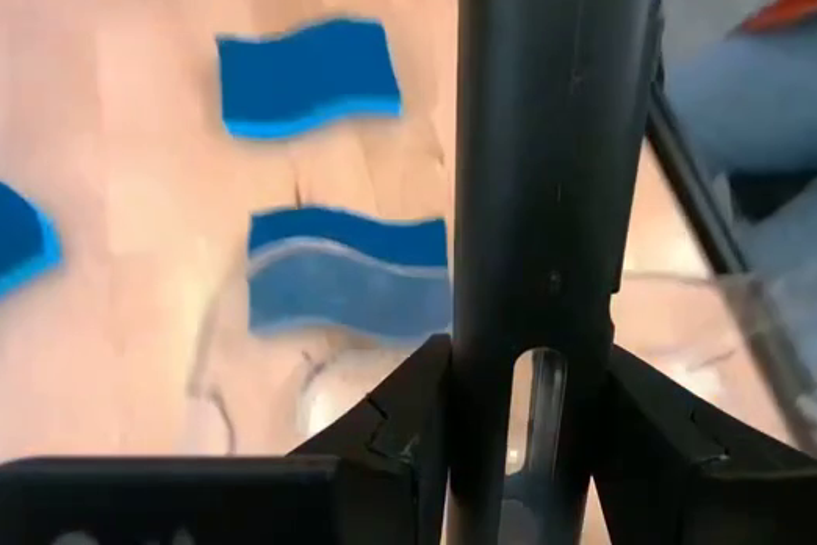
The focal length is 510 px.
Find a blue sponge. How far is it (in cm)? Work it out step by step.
Position in the image: (307, 77)
Endpoints: (220, 93), (392, 64)
Apparent size = √((392 − 220)² + (93 − 64)²) = 174 px
Real size ≈ 10.3 cm
Depth = focal length × real size / apparent size = 510 × 10.3 / 174 = 30.2 cm
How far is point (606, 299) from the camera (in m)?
0.076
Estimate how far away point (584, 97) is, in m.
0.065
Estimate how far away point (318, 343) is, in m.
0.259
